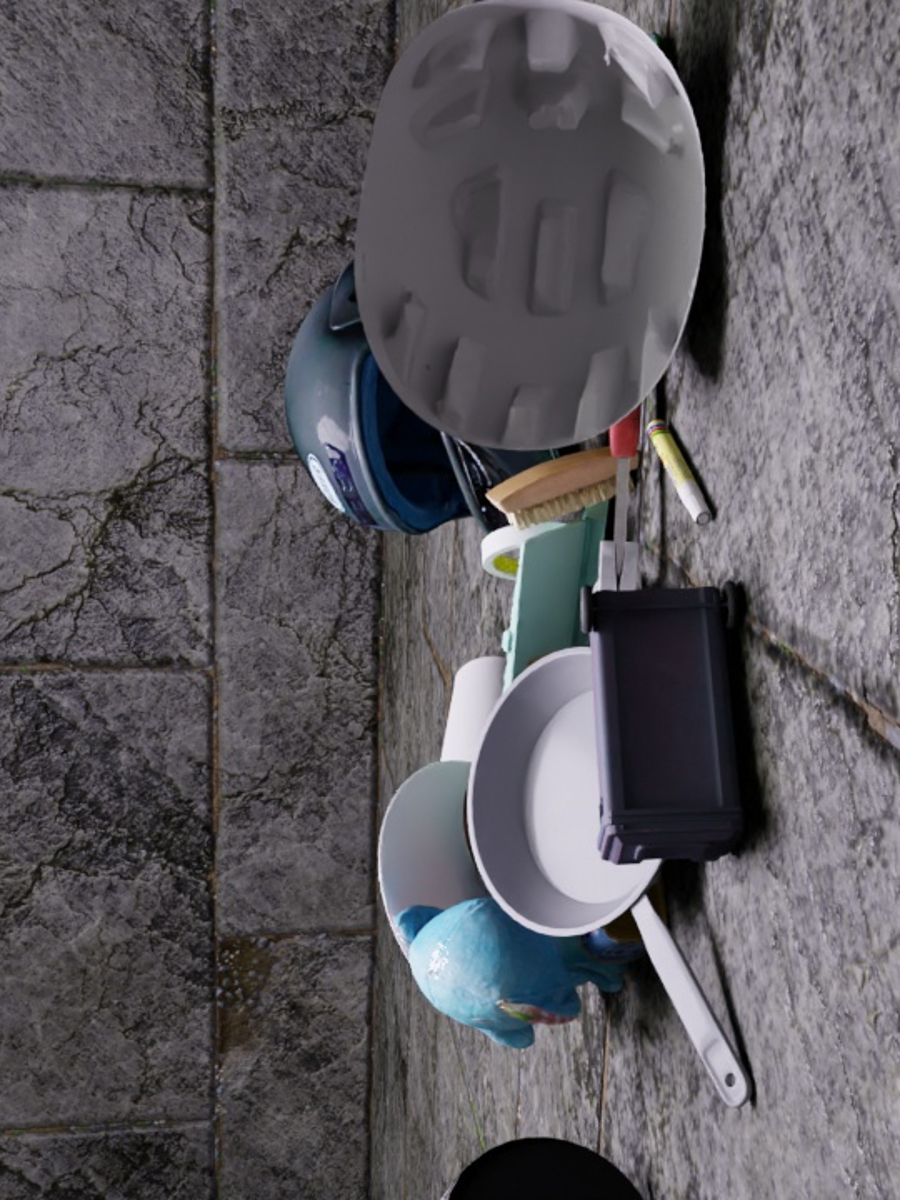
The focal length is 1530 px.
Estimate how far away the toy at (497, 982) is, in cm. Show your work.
Edge pixels: (410, 908), (616, 992)
Physical size: about 16.7 cm
Apparent size = sqrt((616 - 410)^2 + (992 - 908)^2) = 222 px
Distance = focal length * physical size / apparent size = 1530 * 16.7 / 222 = 115.1 cm
